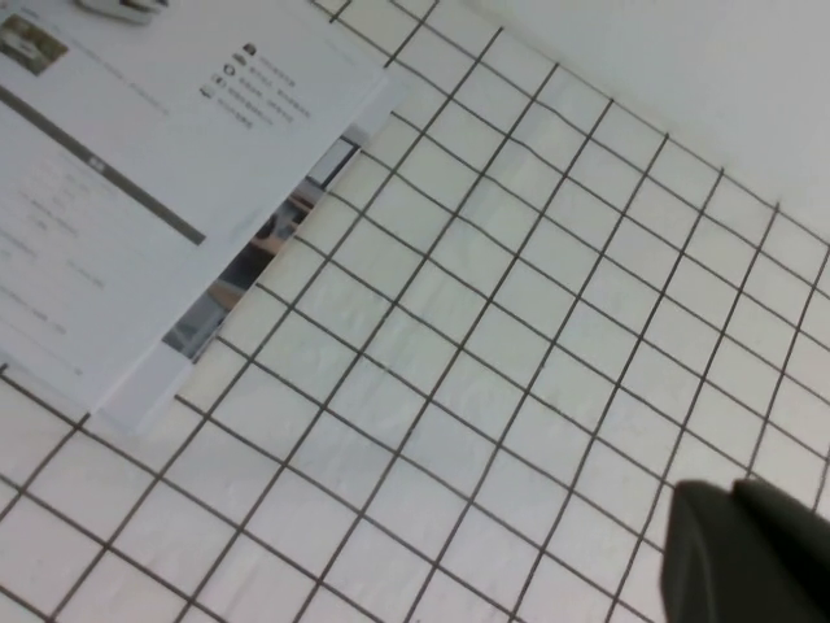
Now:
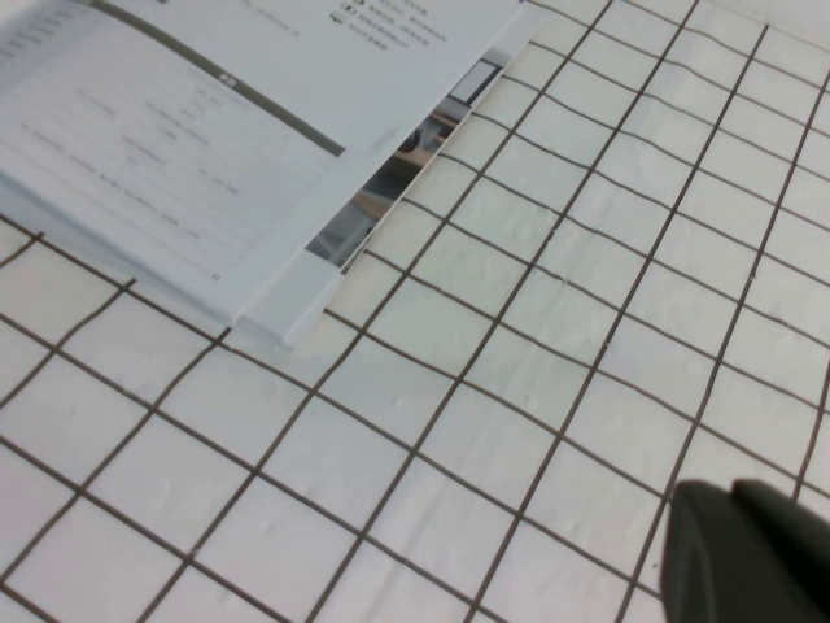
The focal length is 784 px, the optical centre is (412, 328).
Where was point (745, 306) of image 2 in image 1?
[529, 395]
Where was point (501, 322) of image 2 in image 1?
[327, 408]
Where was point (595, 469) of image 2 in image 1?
[384, 542]
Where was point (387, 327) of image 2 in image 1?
[228, 413]
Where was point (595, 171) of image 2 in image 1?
[429, 259]
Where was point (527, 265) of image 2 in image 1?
[356, 352]
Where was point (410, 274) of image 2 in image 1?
[254, 360]
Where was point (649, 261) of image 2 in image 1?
[459, 350]
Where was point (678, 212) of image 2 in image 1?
[493, 301]
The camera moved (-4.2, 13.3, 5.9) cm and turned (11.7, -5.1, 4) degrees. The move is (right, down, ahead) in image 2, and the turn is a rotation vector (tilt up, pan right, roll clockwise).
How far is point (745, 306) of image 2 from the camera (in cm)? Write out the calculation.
In image 1: (529, 395)
Lens distortion: small
Corrected for the turn = (529, 395) rotated by (-11.7, 5.1, -4) degrees = (618, 553)
Disparity in y = 553 − 306 = 247 px
Pixels from centre = 553 − 328 = 225 px
Depth = (focal length × move down − pixels from centre × move ahead) / disparity = (784 × 13.3 − 225 × 5.9) / 247 = (10427.2 − 1327.5) / 247 = 9099.7 / 247 = 36.8 cm
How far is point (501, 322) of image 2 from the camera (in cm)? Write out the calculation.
In image 1: (327, 408)
Lens distortion: small
Corrected for the turn = (327, 408) rotated by (-11.7, 5.1, -4) degrees = (407, 578)
Disparity in y = 578 − 322 = 256 px
Pixels from centre = 578 − 328 = 250 px
Depth = (focal length × move down − pixels from centre × move ahead) / disparity = (784 × 13.3 − 250 × 5.9) / 256 = (10427.2 − 1475) / 256 = 8952.2 / 256 = 35.0 cm
